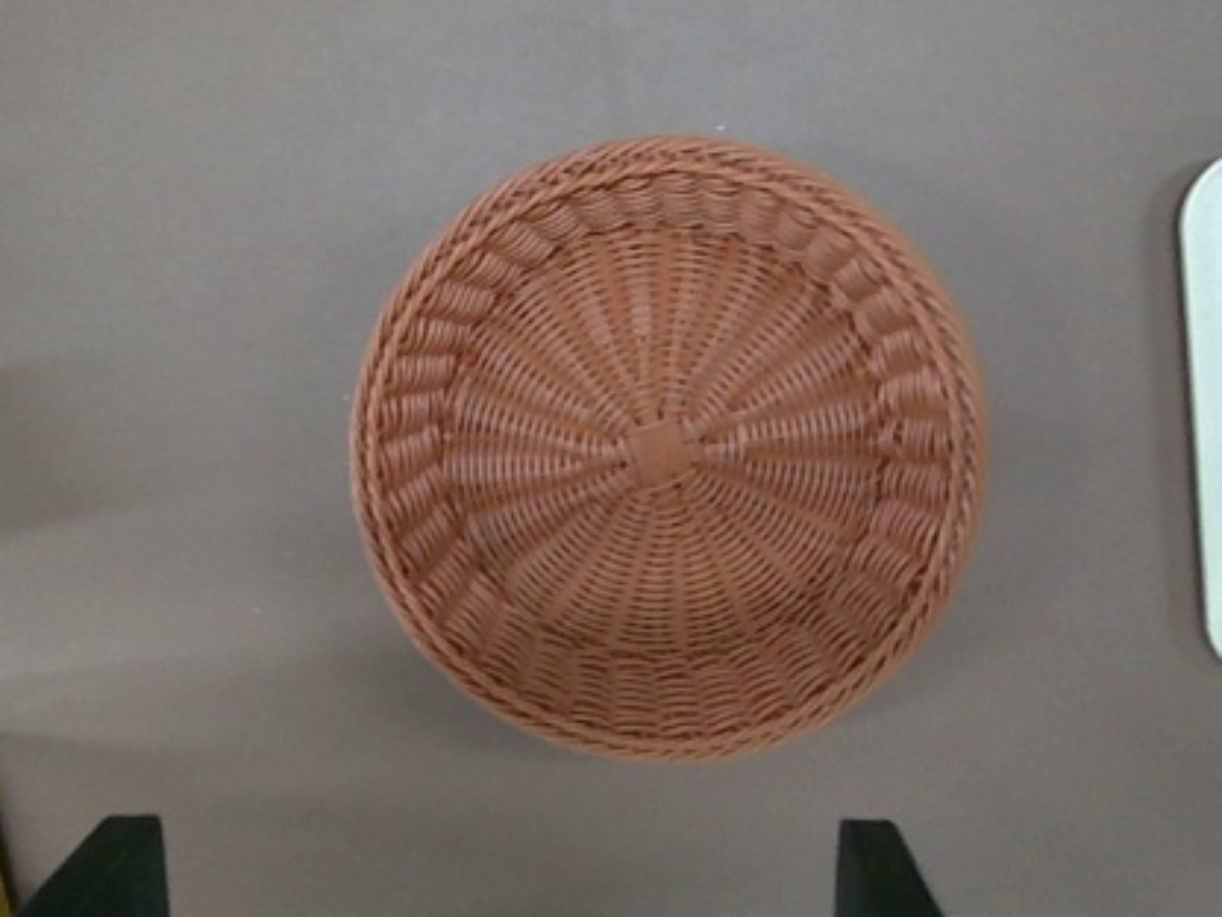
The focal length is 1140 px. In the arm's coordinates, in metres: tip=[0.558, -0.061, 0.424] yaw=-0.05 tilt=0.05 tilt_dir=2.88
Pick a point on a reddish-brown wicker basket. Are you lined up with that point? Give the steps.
Reddish-brown wicker basket: at (668, 424)
Going straight down, the gripper lands at: (609, 449)
Error right in the image ≈ 0.029 m
Error up in the image ≈ 0.012 m
Image right, in the arm's axes = (cos(yaw), sin(yaw)) = (cos(-0.05), sin(-0.05)) = (0.999, -0.050)
Image up, in the arm's axes = (-sin(yaw), cos(yaw)) = (0.050, 0.999)
Move = error right · image right + error up · image up = 0.029 · (0.999, -0.050) + 0.012 · (0.050, 0.999) = (0.030, 0.011) m
Target = tip + move = (0.558, -0.061) + (0.030, 0.011) = (0.588, -0.050) m
Length of the move = √(0.030² + 0.011²) = 0.032 m
Lined up (within 0.02 m)? 0.032 ≥ 0.02, so no
